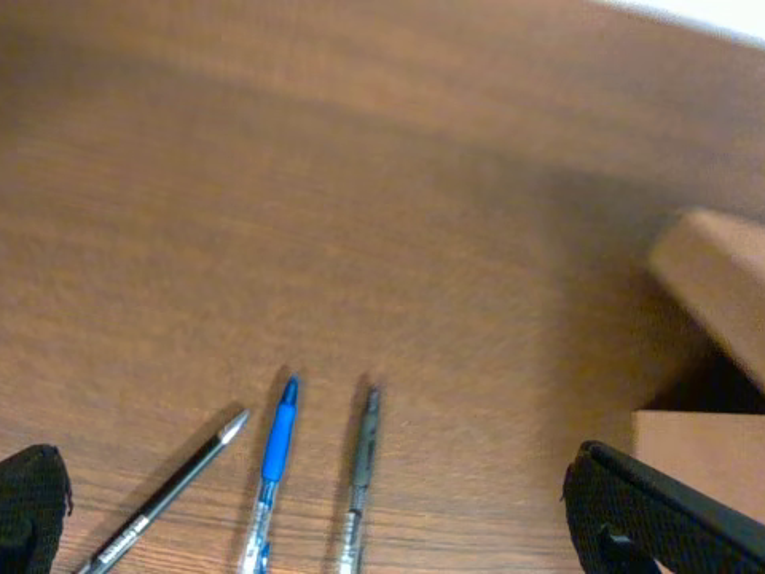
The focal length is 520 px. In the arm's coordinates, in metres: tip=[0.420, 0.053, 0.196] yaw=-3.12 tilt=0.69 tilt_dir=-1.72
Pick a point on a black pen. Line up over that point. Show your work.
Black pen: at (193, 464)
Going straight down, the gripper lands at: (273, 428)
Error right in the image ≈ -0.042 m
Error up in the image ≈ -0.020 m
Image right, in the arm's axes = (cos(yaw), sin(yaw)) = (cos(-3.12), sin(-3.12)) = (-1.000, -0.022)
Image up, in the arm's axes = (-sin(yaw), cos(yaw)) = (0.022, -1.000)
Move = error right · image right + error up · image up = -0.042 · (-1.000, -0.022) + (-0.020) · (0.022, -1.000) = (0.042, 0.021) m
New position = tip + move = (0.420, 0.053) + (0.042, 0.021) = (0.462, 0.074) m
Length of the move = √(0.042² + 0.021²) = 0.047 m
Lined up before moving (within 0.02 m)? 0.047 ≥ 0.02, so no
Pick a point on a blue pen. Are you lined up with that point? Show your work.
Blue pen: at (271, 471)
Going straight down, the gripper lands at: (273, 428)
Error right in the image ≈ 0.000 m
Error up in the image ≈ -0.023 m
Image right, in the arm's axes = (cos(yaw), sin(yaw)) = (cos(-3.12), sin(-3.12)) = (-1.000, -0.022)
Image up, in the arm's axes = (-sin(yaw), cos(yaw)) = (0.022, -1.000)
Move = error right · image right + error up · image up = 0.000 · (-1.000, -0.022) + (-0.023) · (0.022, -1.000) = (-0.001, 0.023) m
New position = tip + move = (0.420, 0.053) + (-0.001, 0.023) = (0.419, 0.076) m
Length of the move = √((-0.001)² + 0.023²) = 0.023 m
Lined up (within 0.02 m)? 0.023 ≥ 0.02, so no
